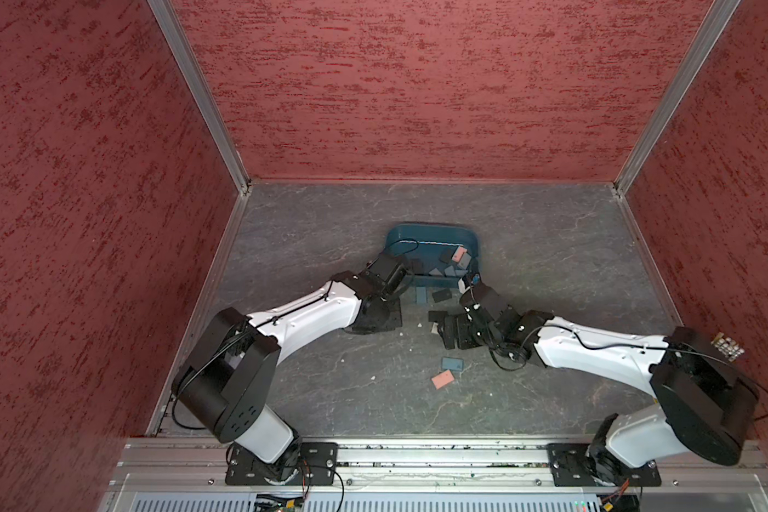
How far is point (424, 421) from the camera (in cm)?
80.7
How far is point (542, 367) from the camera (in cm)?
61.9
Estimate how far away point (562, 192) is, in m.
1.221
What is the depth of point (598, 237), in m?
1.114
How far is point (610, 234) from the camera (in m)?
1.125
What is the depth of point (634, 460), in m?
0.615
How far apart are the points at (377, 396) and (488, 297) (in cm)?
35.5
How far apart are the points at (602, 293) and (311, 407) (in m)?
0.736
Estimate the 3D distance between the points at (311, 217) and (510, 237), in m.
0.568
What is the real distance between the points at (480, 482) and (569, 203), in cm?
78.0
